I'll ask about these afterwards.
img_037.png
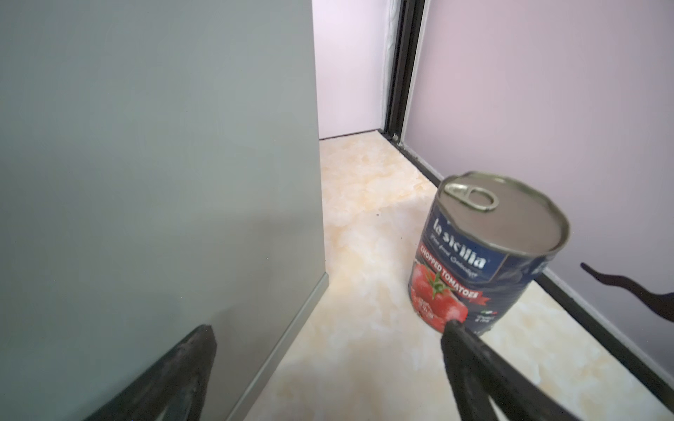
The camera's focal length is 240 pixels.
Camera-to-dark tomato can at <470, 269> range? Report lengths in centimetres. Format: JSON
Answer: {"result_cm": 14.6}
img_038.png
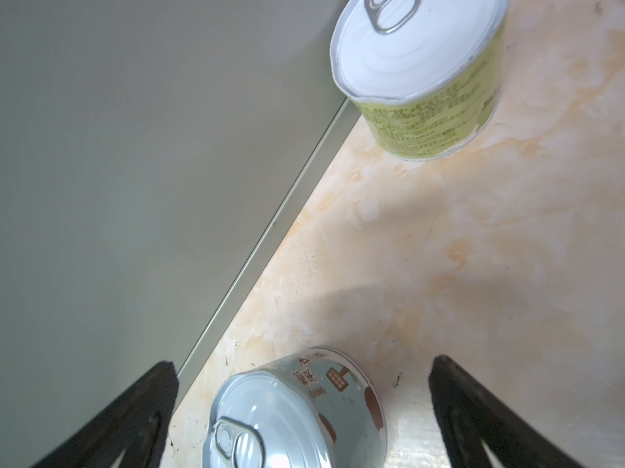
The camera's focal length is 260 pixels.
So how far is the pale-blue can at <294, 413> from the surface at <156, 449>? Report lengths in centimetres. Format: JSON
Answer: {"result_cm": 5.2}
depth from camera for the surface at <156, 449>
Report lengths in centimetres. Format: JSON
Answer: {"result_cm": 8.4}
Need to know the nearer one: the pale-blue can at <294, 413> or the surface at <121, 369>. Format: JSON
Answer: {"result": "pale-blue can at <294, 413>"}
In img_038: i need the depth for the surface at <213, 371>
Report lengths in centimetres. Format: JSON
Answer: {"result_cm": 22.3}
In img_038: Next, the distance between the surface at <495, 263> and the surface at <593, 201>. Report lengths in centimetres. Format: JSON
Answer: {"result_cm": 4.6}
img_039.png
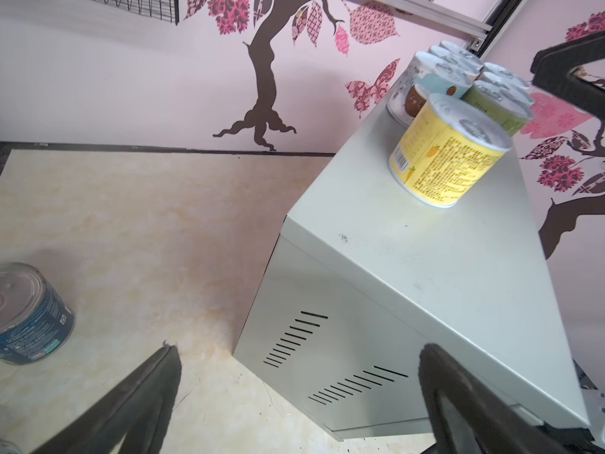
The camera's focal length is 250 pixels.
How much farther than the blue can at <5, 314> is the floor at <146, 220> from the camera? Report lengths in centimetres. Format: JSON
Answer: {"result_cm": 23.3}
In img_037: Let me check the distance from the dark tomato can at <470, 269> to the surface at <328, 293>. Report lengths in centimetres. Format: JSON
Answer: {"result_cm": 12.8}
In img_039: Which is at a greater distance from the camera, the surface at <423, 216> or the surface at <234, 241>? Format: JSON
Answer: {"result": "surface at <234, 241>"}
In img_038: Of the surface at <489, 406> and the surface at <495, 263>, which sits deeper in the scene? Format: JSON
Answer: {"result": "surface at <495, 263>"}
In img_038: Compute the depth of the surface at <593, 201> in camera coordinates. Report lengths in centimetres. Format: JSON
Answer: {"result_cm": 12.2}
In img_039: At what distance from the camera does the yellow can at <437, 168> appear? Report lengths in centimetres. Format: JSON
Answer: {"result_cm": 20.8}
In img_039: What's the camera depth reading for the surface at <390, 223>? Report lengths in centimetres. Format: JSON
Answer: {"result_cm": 19.7}
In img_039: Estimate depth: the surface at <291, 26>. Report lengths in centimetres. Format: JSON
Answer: {"result_cm": 57.1}
